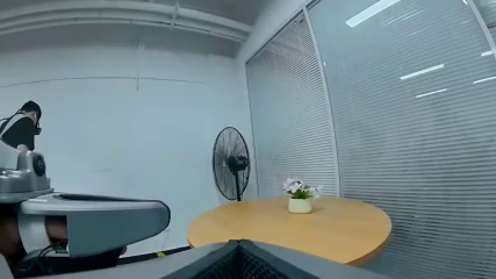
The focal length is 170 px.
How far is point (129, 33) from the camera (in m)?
1.772
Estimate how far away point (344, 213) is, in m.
0.767
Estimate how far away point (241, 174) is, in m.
1.940
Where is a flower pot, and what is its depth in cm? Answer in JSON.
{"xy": [296, 206], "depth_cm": 86.7}
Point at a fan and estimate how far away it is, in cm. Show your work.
Position in the image: (231, 163)
Endpoints: (213, 163), (249, 163)
Span in the image = 249 − 213 = 36 px
Real span ≈ 39.1 cm
Depth = focal length × real span / span in the image = 170 × 39.1 / 36 = 184.6 cm
